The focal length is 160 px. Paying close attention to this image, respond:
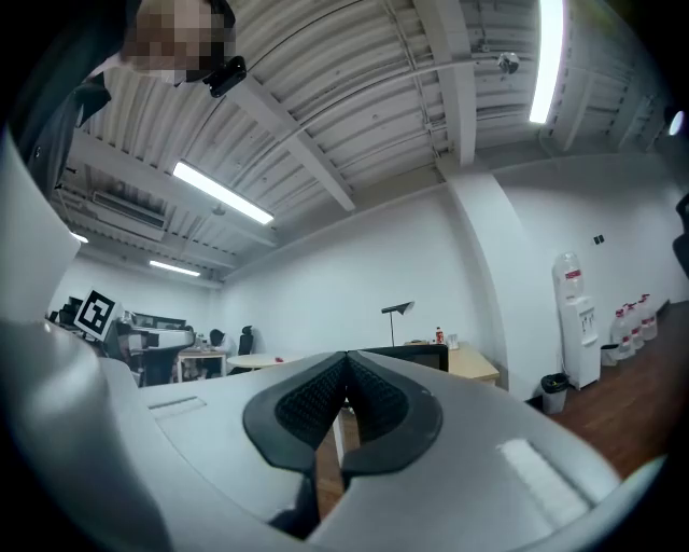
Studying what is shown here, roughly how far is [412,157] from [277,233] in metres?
2.80

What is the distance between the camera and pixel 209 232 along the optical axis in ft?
9.09

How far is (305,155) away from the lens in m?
1.45

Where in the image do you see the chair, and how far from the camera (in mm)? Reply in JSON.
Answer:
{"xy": [415, 353], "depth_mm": 619}

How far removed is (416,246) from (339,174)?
55.76 inches

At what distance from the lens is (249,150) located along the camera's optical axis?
1.49 meters

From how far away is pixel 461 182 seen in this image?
156.6 cm

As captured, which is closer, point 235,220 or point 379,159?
point 379,159

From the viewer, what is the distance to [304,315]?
8.147 feet

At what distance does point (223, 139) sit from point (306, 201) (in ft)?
4.83

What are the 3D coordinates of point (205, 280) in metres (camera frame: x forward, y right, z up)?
(3.726, -4.066, -0.284)

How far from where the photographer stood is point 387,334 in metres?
1.84

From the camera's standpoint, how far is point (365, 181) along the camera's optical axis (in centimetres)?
224.9

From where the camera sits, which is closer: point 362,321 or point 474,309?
point 474,309

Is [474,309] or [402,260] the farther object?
[402,260]

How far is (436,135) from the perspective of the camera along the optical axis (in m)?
1.52

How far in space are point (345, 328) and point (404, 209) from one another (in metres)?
1.81

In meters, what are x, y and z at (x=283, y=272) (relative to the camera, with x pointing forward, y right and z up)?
(2.924, -1.216, -0.025)
